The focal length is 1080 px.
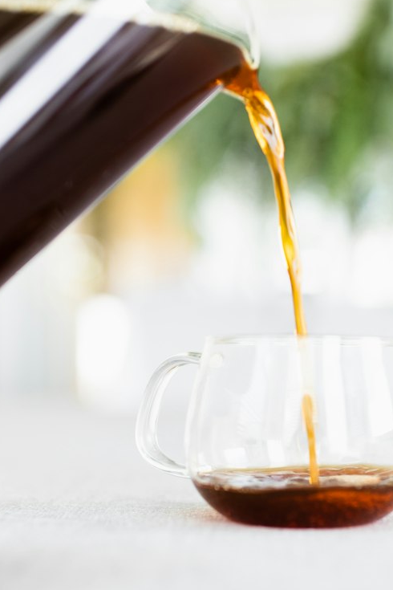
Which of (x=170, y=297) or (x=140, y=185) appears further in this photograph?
(x=140, y=185)

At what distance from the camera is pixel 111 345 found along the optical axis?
511 cm

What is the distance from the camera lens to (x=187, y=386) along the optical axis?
1.36m

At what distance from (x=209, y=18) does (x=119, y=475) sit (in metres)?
0.25

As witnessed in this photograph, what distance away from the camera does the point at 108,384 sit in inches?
164

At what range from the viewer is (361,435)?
0.44 metres

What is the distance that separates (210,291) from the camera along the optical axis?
268cm

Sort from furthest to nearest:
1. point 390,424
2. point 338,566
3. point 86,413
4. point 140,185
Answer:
point 140,185, point 86,413, point 390,424, point 338,566

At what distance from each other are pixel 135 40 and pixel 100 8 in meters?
0.02

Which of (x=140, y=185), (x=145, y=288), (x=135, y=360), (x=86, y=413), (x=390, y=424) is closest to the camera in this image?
(x=390, y=424)

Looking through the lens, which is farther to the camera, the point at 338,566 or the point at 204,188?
the point at 204,188

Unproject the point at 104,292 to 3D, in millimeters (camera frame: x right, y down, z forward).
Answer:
(-472, -9, 5630)

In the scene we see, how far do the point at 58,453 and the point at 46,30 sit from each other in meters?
0.33

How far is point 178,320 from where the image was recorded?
6.03ft

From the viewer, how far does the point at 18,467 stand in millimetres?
630

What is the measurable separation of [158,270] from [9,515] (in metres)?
5.21

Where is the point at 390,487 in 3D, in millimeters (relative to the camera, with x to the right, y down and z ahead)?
(76, 76, 419)

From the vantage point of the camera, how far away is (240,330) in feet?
5.84

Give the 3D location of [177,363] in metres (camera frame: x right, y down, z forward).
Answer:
(-0.01, 0.03, 0.50)

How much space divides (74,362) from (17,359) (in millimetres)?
275

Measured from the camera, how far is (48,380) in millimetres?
5211

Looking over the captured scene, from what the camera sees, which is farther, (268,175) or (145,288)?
(145,288)

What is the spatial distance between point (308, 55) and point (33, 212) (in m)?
1.75
